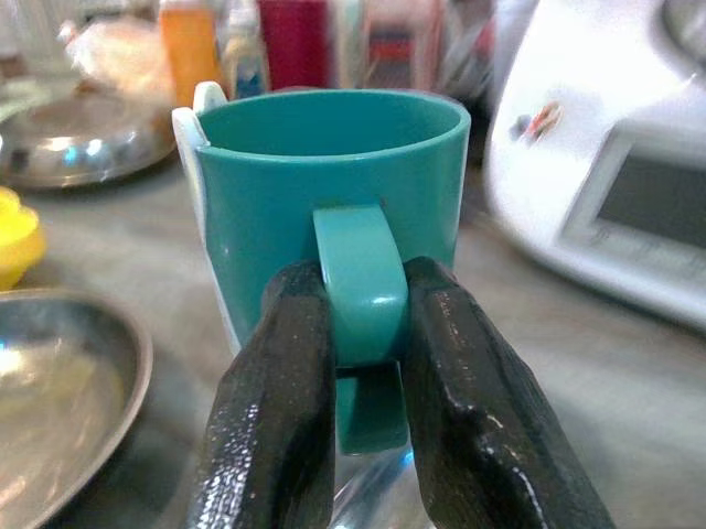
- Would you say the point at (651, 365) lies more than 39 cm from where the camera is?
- No.
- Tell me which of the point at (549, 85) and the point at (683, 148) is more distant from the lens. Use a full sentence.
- Between the point at (549, 85) and the point at (683, 148), the object deeper in the scene is the point at (549, 85).
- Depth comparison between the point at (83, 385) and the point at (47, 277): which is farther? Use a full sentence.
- Depth comparison of the point at (83, 385) and the point at (47, 277): the farther is the point at (47, 277).
